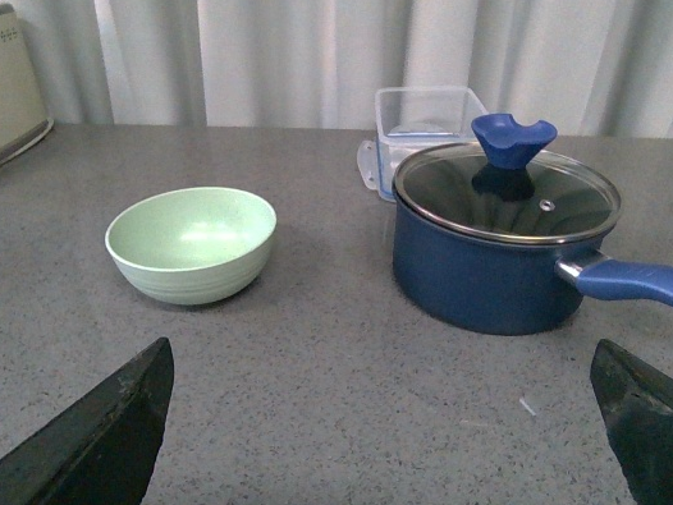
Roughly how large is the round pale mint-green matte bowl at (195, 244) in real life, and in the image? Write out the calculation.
Physical span ≈ 12.5 cm
Edge pixels: (106, 246), (271, 246)
Span in pixels = 271 − 106 = 165 px
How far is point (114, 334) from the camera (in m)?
0.380
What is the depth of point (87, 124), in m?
0.788
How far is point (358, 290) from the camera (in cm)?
42.7
